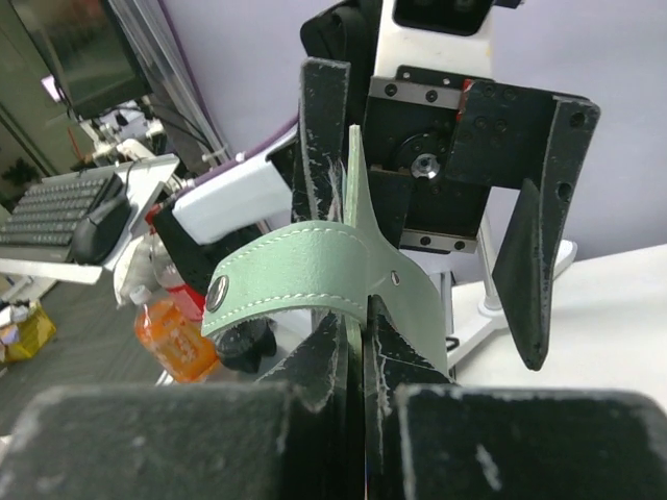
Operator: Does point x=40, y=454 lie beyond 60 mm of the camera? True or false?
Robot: false
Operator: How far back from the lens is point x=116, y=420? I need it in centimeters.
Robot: 3.4 cm
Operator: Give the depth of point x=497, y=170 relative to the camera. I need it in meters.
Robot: 0.224 m
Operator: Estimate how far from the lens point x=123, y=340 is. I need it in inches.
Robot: 110.9 in
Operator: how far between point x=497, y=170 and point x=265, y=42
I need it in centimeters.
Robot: 52.5 cm
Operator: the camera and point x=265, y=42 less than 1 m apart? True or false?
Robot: true
